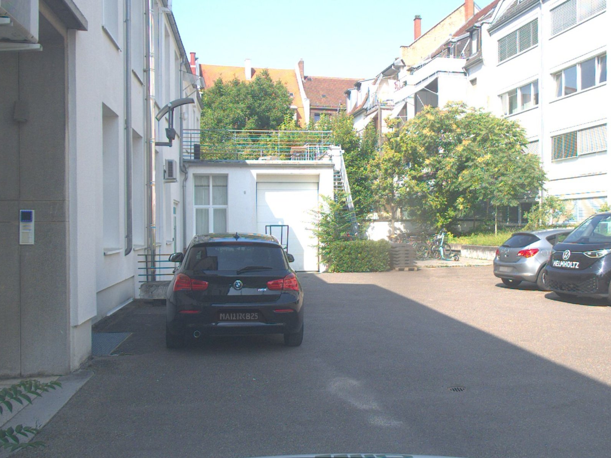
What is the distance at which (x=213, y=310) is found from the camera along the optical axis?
739 centimetres

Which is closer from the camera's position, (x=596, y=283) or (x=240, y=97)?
(x=596, y=283)

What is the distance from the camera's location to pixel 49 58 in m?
6.31

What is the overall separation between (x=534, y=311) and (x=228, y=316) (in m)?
6.66

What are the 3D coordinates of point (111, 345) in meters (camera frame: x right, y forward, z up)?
(-2.49, 8.07, -1.43)

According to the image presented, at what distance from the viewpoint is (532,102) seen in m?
32.8

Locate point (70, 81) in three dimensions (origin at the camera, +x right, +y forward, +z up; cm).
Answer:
(-243, 650, 146)

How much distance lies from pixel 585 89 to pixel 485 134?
4.93 m

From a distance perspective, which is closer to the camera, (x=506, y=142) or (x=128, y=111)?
(x=128, y=111)

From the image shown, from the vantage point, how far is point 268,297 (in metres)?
7.45

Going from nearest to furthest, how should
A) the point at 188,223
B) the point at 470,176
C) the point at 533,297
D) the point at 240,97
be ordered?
the point at 533,297 → the point at 188,223 → the point at 470,176 → the point at 240,97

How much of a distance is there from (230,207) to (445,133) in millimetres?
13332

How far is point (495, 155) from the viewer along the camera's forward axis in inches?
1135

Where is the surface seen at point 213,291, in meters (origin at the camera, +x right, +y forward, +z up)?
(-1.09, 7.40, -0.71)

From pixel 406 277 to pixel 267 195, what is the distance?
7251mm

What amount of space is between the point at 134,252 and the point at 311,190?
12097 millimetres

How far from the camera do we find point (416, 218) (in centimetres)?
3300

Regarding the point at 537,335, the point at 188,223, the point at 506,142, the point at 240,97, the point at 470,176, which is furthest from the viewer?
the point at 240,97

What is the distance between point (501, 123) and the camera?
3105cm

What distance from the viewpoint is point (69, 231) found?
6.44m

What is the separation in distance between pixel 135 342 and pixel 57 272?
2239mm

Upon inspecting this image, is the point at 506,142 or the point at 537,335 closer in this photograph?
the point at 537,335

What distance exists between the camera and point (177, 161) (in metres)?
21.9
